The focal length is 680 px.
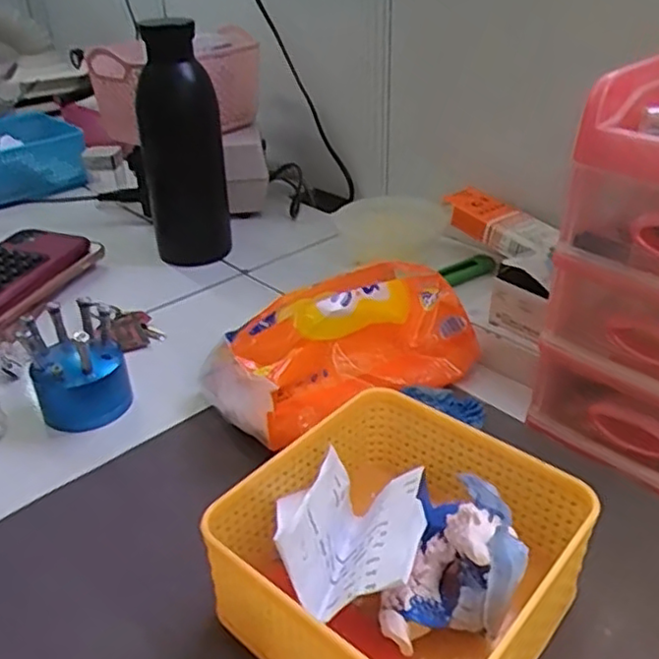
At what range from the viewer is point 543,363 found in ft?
1.331

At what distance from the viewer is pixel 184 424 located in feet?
1.432

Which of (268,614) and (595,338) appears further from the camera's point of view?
(595,338)

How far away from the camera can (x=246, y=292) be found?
615 mm

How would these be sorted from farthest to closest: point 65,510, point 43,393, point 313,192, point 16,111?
point 16,111
point 313,192
point 43,393
point 65,510

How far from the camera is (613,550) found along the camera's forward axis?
346 mm

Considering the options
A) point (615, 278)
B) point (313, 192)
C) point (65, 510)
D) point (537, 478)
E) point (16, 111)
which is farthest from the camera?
point (16, 111)

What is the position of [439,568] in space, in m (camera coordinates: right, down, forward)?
(0.049, 0.105, 0.299)

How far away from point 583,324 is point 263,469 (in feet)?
0.650

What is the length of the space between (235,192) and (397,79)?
7.58 inches

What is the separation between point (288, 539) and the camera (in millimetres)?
284

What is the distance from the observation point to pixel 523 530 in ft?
1.091

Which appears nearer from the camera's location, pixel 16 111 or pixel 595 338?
pixel 595 338

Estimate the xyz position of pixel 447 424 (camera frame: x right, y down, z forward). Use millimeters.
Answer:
(60, 48, 344)

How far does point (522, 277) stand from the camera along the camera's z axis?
1.471 ft

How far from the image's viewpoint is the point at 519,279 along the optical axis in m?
0.448

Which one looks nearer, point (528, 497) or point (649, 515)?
point (528, 497)

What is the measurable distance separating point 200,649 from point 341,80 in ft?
1.841

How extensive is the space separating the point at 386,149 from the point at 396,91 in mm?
58

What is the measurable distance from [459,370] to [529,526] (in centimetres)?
15.0

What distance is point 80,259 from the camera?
1.936 ft

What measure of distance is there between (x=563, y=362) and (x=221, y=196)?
356 mm

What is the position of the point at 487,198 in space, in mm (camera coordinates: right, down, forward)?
(142, -118, 609)
